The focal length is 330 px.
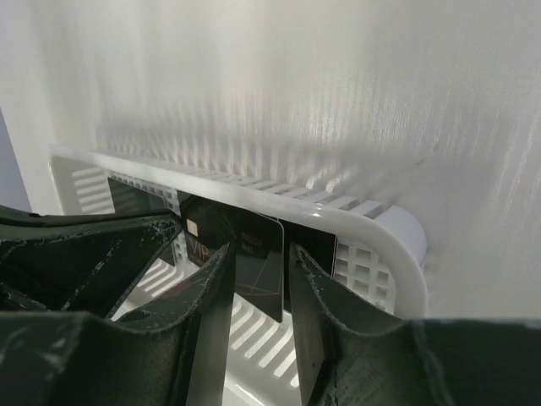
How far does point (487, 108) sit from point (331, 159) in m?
0.06

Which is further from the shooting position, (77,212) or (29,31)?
(29,31)

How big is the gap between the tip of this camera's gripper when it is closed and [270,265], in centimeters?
1.3

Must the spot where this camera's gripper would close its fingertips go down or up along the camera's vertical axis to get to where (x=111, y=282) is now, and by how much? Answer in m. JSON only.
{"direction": "down", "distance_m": 0.024}

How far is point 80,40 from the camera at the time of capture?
0.23 meters

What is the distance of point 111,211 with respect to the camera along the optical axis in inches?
10.82

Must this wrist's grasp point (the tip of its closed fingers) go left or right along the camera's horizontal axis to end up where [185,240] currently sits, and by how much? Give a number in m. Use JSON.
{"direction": "left", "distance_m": 0.050}

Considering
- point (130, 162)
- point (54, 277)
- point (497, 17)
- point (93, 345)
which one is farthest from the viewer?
point (54, 277)

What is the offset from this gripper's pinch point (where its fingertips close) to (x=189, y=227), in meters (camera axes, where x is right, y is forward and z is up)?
(-0.045, 0.051, 0.007)

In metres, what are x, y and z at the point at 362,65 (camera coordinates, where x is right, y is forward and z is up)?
(0.032, 0.113, 0.048)

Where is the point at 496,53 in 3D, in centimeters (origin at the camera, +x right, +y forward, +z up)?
(6.1, 8.9, 4.1)

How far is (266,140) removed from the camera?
0.15 m

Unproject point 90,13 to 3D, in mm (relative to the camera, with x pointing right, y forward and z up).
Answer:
(-119, 216, 127)

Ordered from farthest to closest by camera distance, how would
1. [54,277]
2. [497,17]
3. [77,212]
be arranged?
1. [77,212]
2. [54,277]
3. [497,17]

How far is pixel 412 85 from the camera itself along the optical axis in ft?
0.34

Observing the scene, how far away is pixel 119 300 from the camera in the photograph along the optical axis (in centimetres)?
19.2

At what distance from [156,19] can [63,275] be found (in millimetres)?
147

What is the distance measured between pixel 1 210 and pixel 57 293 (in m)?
0.06

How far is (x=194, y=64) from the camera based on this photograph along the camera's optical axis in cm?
16.7

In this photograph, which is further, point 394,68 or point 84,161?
point 84,161

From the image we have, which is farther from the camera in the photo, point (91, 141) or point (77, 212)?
point (91, 141)

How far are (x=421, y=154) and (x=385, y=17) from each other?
0.148ft

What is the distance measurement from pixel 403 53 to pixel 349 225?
0.06 m

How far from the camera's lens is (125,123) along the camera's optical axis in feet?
0.75

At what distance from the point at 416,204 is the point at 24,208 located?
61.4 centimetres

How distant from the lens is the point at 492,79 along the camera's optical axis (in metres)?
0.09

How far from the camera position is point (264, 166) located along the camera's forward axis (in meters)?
0.16
